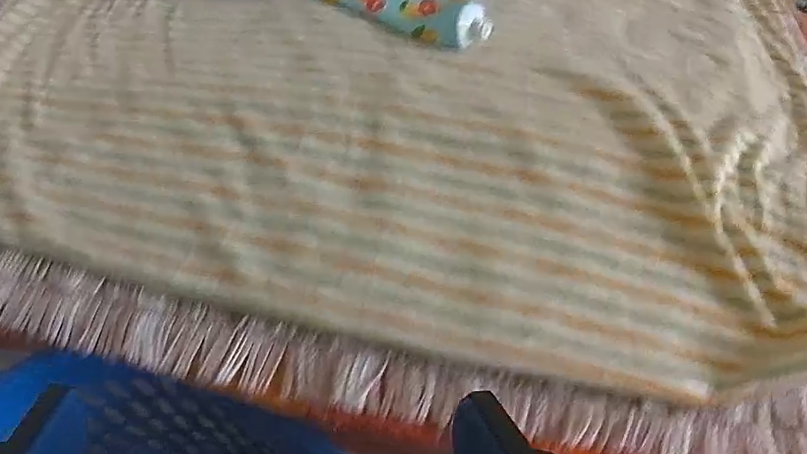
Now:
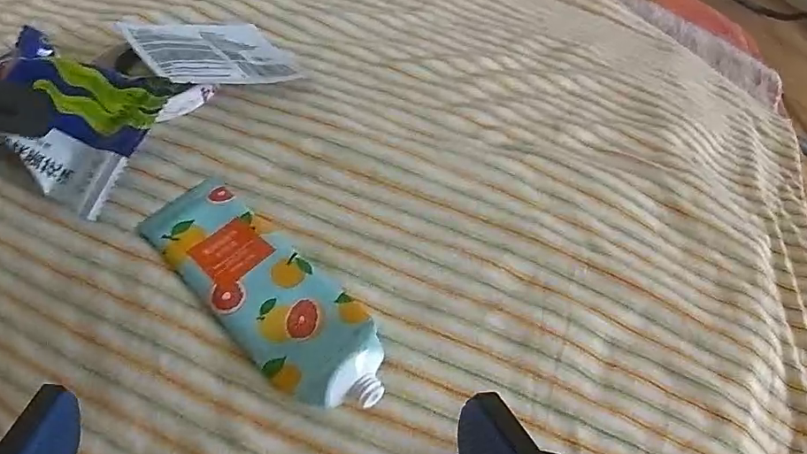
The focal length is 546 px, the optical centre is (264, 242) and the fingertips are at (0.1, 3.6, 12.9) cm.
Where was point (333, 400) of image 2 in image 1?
[462, 39]
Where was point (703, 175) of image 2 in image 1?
out of view
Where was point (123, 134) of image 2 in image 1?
out of view
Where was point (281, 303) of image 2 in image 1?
[411, 2]
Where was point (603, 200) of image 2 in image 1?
out of view
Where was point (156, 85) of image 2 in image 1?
out of view
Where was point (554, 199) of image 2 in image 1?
out of view
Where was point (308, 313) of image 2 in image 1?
[429, 4]
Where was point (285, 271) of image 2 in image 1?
out of view
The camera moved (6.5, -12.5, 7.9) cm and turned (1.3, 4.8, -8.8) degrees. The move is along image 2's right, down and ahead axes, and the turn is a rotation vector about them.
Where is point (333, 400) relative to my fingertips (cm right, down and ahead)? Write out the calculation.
Same point in image 1: (462, 39)
Lens distortion: too large to triangulate
Estimated depth ≈ 15.9 cm
Right of the camera ≈ 2.1 cm
Down from the camera ≈ 4.8 cm
From the fingertips = (right, down, depth) − fingertips = (2.1, 4.8, 15.9) − (0.1, 3.6, 12.9) = (2.0, 1.2, 3.0) cm
Between the fingers? no
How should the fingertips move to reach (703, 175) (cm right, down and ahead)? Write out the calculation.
Same point in image 1: out of view, so can't triangulate
Estimated depth ≈ 21.1 cm
Right of the camera ≈ 22.5 cm
Down from the camera ≈ -3.4 cm
From the fingertips = (right, down, depth) − fingertips = (22.5, -3.4, 21.1) − (0.1, 3.6, 12.9) = (22.4, -7.0, 8.2) cm
Between the fingers? no
